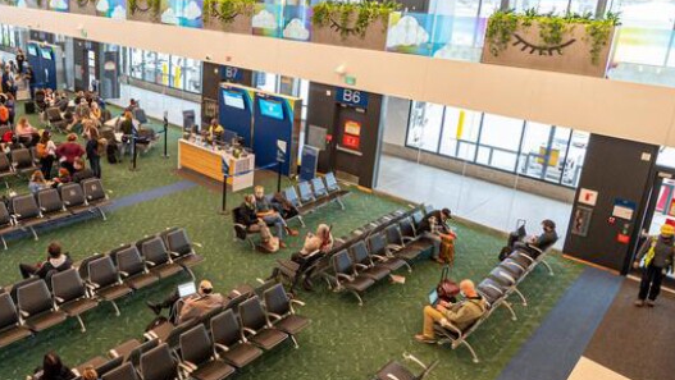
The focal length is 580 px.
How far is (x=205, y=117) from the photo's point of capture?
19.4 meters

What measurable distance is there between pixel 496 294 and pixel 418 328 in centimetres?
137

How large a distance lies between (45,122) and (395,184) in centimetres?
1272

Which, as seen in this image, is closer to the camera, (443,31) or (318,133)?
(443,31)

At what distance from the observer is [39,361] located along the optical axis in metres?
7.17

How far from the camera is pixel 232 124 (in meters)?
17.7

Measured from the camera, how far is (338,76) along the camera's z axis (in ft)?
49.3

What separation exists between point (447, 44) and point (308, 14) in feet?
13.2

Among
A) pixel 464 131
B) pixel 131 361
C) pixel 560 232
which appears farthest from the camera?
pixel 464 131

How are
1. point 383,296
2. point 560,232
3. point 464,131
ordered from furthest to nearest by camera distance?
point 464,131
point 560,232
point 383,296

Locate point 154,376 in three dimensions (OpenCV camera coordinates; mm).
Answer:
(-2127, 2167, 6426)

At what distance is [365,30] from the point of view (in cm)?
1456

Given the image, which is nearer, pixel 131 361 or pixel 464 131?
pixel 131 361

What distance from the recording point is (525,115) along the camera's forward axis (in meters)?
12.4

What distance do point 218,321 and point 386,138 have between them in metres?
13.4

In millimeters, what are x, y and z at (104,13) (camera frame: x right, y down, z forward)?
(-9077, -6865, 21867)

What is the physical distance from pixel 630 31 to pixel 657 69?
0.81 m

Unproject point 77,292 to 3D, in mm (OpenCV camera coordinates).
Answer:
(-3863, 1517, 8127)

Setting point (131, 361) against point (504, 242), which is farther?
point (504, 242)

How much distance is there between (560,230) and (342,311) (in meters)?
7.26

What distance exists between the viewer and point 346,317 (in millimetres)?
9358

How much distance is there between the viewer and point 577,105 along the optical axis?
11.9 meters

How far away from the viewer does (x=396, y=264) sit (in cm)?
1078
